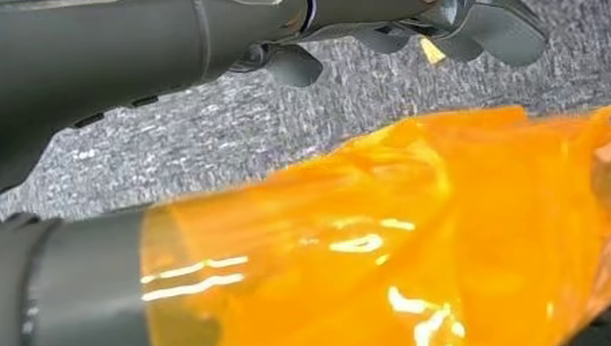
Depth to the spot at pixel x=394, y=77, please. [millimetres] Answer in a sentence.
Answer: From the lens, the spot at pixel x=394, y=77 is about 692 mm away.
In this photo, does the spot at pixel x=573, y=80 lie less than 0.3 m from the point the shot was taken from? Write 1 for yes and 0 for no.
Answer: 0
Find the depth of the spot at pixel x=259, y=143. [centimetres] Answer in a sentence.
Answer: The camera sees the spot at pixel x=259, y=143 at a depth of 79.6 cm.
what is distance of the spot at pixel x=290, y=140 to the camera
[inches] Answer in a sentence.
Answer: From where the picture was taken, the spot at pixel x=290, y=140 is about 30.4 in away.
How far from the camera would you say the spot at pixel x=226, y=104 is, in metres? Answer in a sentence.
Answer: The z-distance from the camera to the spot at pixel x=226, y=104 is 0.816 m.
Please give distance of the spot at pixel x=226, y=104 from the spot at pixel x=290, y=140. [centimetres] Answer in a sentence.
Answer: A string stretched from the spot at pixel x=226, y=104 to the spot at pixel x=290, y=140 would measure 10.9 cm.
